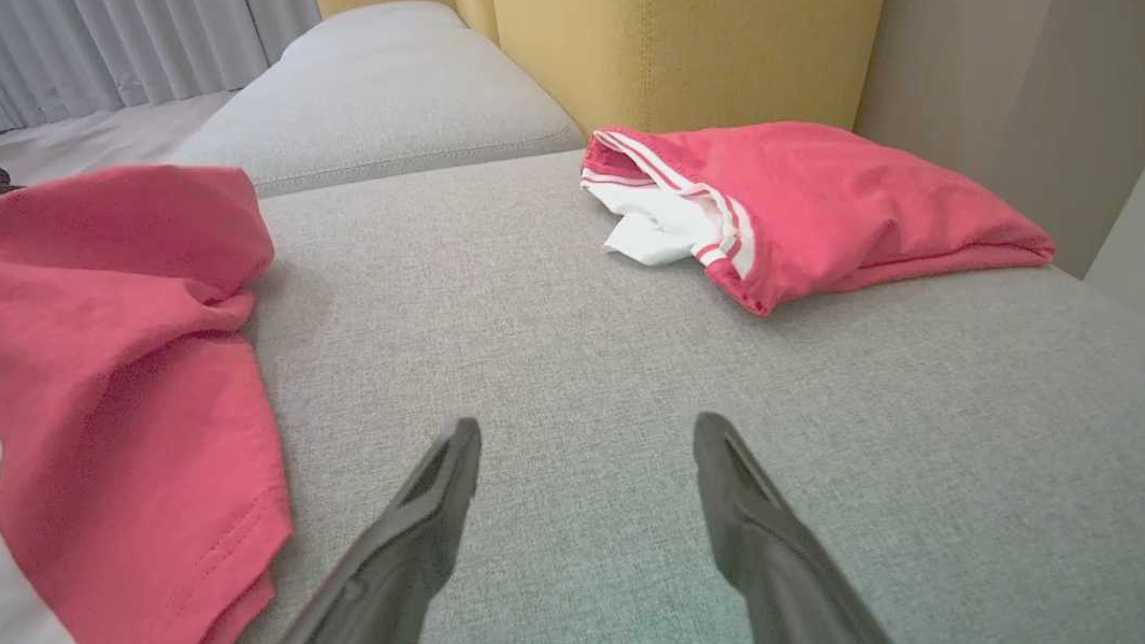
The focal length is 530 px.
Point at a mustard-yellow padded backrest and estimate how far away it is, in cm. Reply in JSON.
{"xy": [667, 44], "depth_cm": 54.3}
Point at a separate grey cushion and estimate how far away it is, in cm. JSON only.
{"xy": [394, 96], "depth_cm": 71.3}
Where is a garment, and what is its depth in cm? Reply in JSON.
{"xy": [810, 211], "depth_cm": 25.7}
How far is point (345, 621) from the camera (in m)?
0.07
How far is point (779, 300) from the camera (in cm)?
22.7
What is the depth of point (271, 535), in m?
0.16
